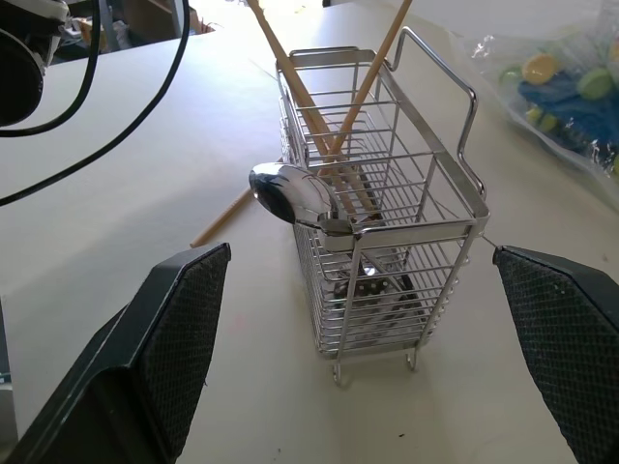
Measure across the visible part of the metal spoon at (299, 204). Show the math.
True size ≈ 2.5 cm
Edge pixels: (291, 222), (315, 174)
Size in the image = √((315 − 291)² + (222 − 174)²) = 54 px
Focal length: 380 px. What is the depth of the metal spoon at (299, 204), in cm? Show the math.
Depth = focal length × true size ÷ size in the image = 380 × 2.5 ÷ 54 = 17.6 cm
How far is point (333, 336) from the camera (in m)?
0.244
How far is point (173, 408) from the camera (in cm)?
6.6
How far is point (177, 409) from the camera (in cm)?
6.8
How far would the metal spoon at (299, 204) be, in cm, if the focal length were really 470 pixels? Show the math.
Depth = focal length × true size ÷ size in the image = 470 × 2.5 ÷ 54 = 21.8 cm
